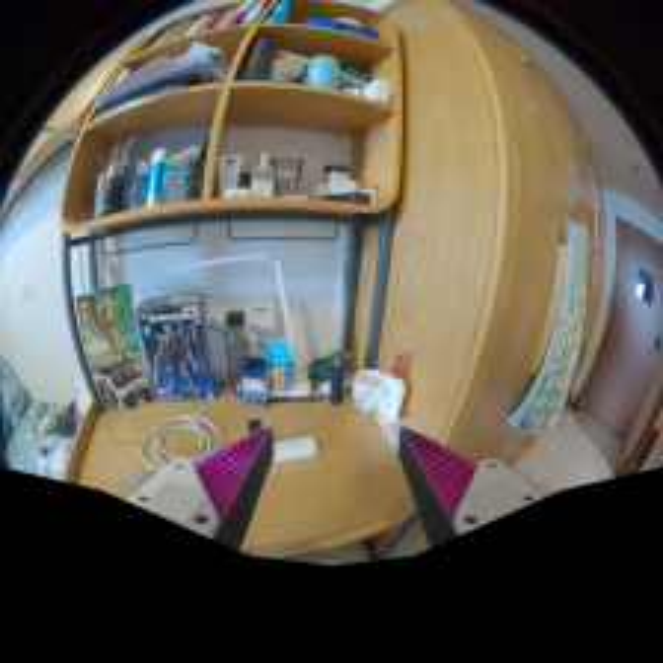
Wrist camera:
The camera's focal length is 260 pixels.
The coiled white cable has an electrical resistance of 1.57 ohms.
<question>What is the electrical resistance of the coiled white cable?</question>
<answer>1.57 ohms</answer>
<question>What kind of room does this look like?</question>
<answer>It looks like a small bedroom or dorm room with a study area.</answer>
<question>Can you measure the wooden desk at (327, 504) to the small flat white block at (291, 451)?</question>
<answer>Looks like 150 mm.</answer>
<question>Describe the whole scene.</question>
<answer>A wide fisheye view shows a wooden desk with a shelf unit above it, holding books, papers, bottles and other small items. On the desk are two colourful boxes, a white lamp, a coiled white cable, a pump bottle and other things. Tall wooden panels, a hanging patterned cloth and a brown door are on the right, and part of a bed is on the left.</answer>
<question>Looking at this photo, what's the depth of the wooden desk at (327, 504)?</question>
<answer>The depth is 428 mm.</answer>
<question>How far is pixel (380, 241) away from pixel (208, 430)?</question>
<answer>~672 mm</answer>
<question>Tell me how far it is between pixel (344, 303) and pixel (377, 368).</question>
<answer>They're about 257 mm apart.</answer>
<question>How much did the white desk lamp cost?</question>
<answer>The photo can't show what the lamp cost, so I can't tell.</answer>
